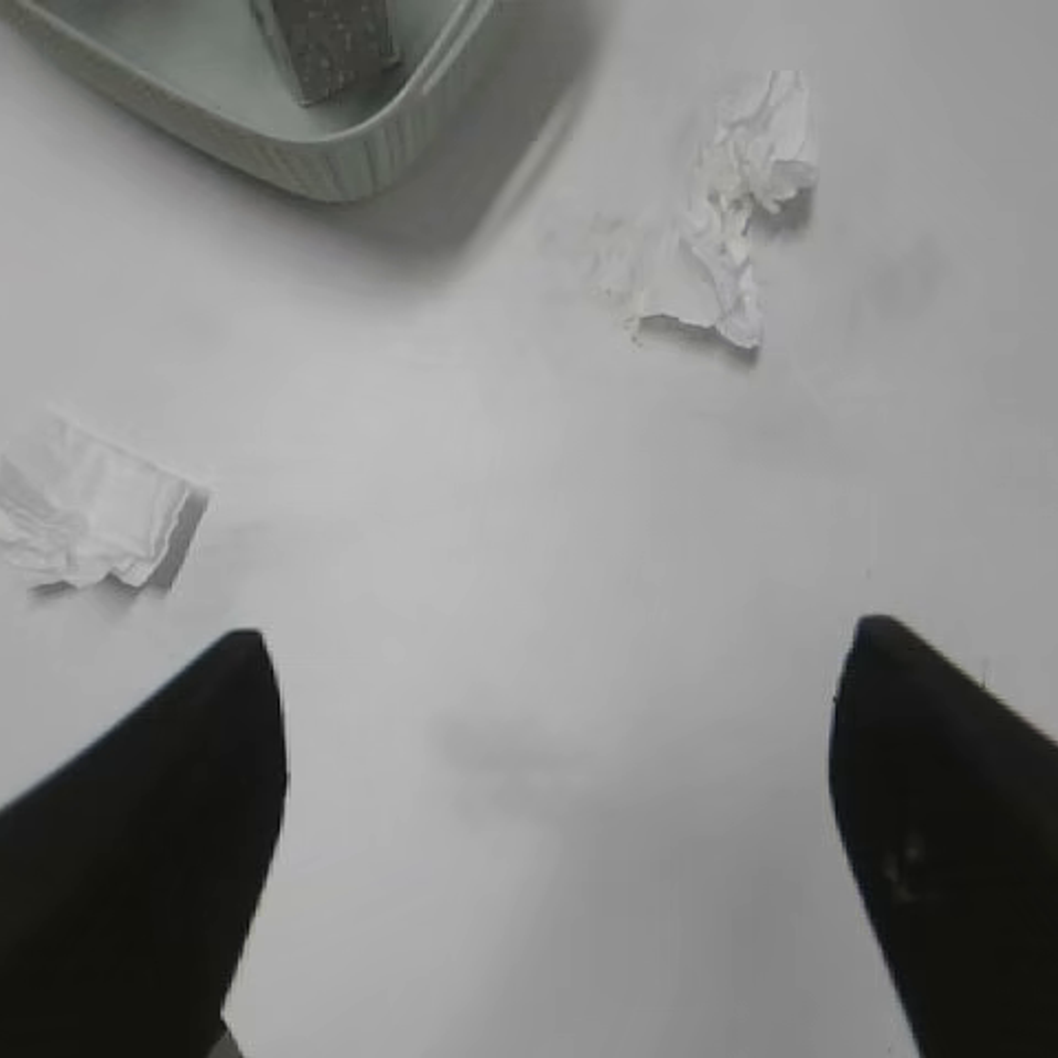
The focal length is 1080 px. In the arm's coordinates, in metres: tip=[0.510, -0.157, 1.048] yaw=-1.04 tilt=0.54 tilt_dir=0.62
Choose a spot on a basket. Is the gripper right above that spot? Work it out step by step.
Basket: at (342, 137)
Spot straight below the gripper: (593, 639)
Error right in the picture ≈ -0.066 m
Error up in the picture ≈ 0.141 m
Picture right, in the arm's axes = (cos(yaw), sin(yaw)) = (cos(-1.04), sin(-1.04)) = (0.506, -0.862)
Picture up, in the arm's axes = (-sin(yaw), cos(yaw)) = (0.862, 0.506)
Move = error right × picture right + error up × picture up = -0.066 × (0.506, -0.862) + 0.141 × (0.862, 0.506) = (0.088, 0.128) m
Goal = tip + move = (0.510, -0.157) + (0.088, 0.128) = (0.598, -0.029) m
Distance to move = √(0.088² + 0.128²) = 0.155 m
Lined up (within 0.02 m)? 0.155 ≥ 0.02, so no
